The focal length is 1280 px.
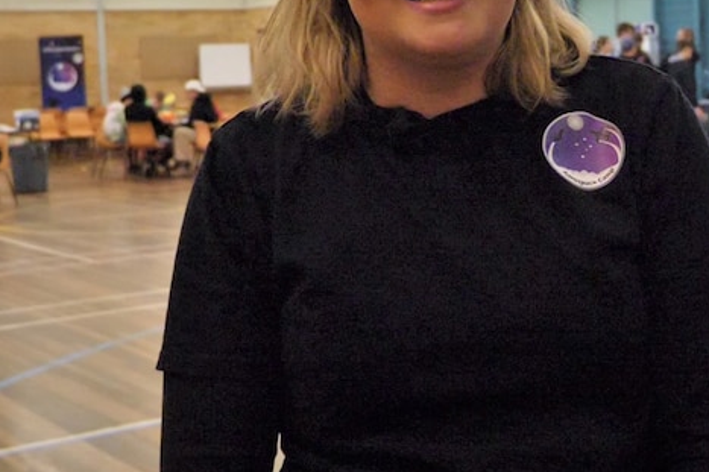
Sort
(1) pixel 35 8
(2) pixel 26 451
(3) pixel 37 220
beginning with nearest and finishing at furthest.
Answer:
1. (2) pixel 26 451
2. (3) pixel 37 220
3. (1) pixel 35 8

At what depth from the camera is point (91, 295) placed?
28.4 ft

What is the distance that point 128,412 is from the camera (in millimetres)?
5596

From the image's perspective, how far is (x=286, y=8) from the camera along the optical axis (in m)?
1.56

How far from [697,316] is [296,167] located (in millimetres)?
455

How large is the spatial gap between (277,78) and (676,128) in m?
0.48

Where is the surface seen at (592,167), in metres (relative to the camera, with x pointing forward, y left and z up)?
(1.34, -0.25, 0.07)

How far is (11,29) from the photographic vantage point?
77.7 feet

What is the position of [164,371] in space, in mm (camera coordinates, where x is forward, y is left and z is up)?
(1466, 212, -151)

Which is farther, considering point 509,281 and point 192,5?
point 192,5

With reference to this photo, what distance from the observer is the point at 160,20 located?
1003 inches

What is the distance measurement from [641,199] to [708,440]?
0.26 metres

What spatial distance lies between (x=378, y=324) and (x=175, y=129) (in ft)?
56.4

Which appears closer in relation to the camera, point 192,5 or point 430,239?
point 430,239

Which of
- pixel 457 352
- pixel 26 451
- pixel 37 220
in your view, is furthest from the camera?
pixel 37 220

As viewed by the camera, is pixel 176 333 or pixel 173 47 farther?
pixel 173 47

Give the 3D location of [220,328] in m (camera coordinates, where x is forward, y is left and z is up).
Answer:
(1.39, 0.14, -0.10)

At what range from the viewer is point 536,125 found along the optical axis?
1389 mm

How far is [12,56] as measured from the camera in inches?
932

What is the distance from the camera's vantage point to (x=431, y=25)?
1354 mm

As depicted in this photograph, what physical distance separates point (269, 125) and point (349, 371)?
0.31 m

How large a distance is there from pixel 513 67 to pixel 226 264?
0.38 metres

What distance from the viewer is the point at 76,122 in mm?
22316
